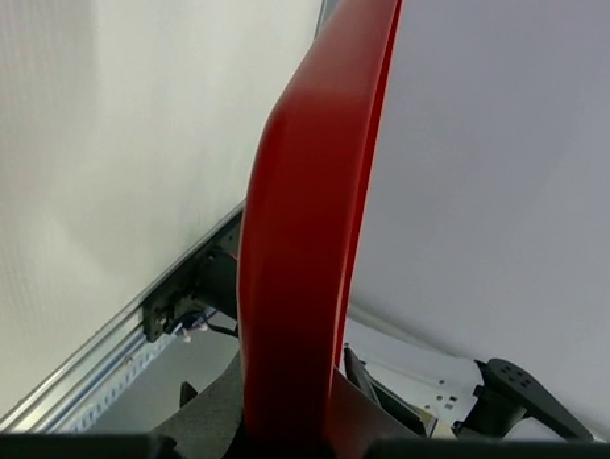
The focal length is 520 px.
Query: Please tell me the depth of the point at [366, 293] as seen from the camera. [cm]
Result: 86.8 centimeters from the camera.
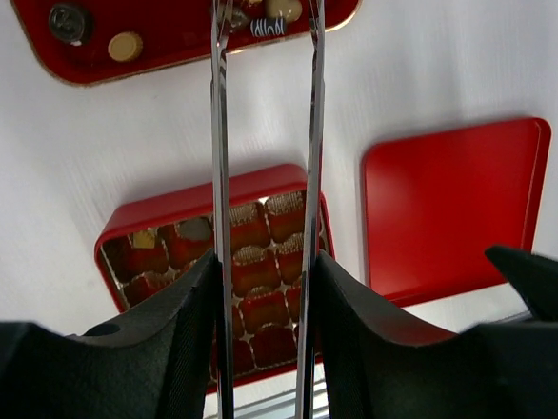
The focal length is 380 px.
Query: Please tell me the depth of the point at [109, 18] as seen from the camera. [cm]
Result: 26.8 centimeters from the camera.
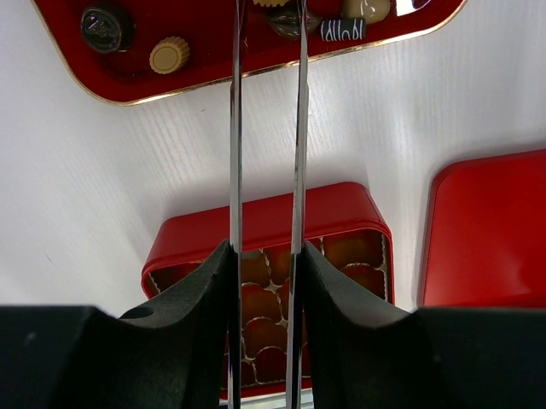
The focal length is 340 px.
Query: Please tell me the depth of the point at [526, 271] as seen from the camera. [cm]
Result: 32.4 centimeters from the camera.
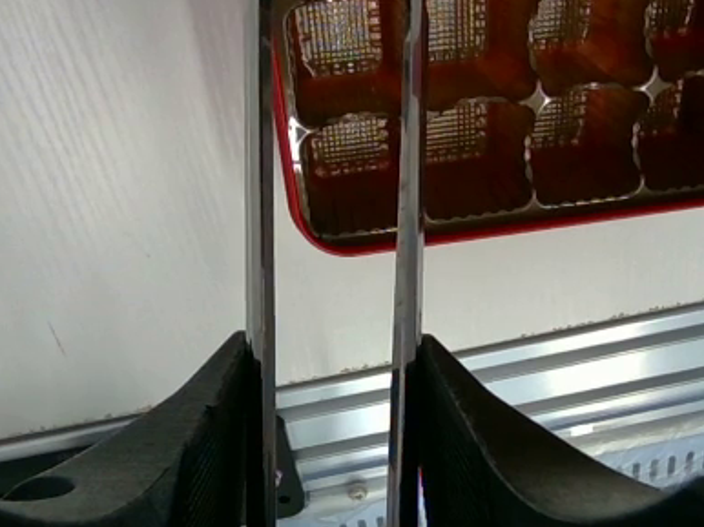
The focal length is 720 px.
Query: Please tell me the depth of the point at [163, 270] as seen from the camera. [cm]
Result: 32.4 centimeters from the camera.
